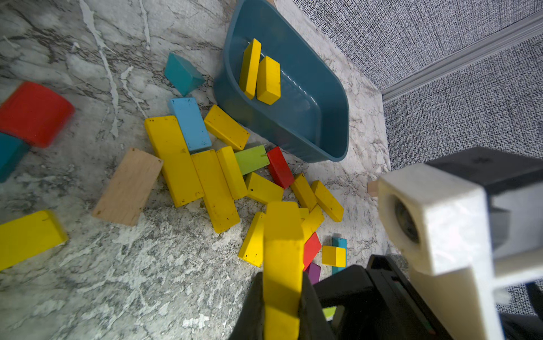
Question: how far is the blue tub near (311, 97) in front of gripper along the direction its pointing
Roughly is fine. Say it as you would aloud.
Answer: three hundred forty-nine millimetres

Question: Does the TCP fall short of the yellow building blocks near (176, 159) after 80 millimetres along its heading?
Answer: yes

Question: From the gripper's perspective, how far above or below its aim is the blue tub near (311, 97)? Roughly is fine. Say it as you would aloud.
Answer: up: forty-two millimetres

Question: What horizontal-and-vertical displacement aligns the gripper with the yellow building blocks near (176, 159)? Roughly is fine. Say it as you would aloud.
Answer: left: one hundred five millimetres; up: eleven millimetres

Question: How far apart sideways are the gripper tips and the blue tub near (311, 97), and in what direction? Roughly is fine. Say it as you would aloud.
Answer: right: seventy millimetres

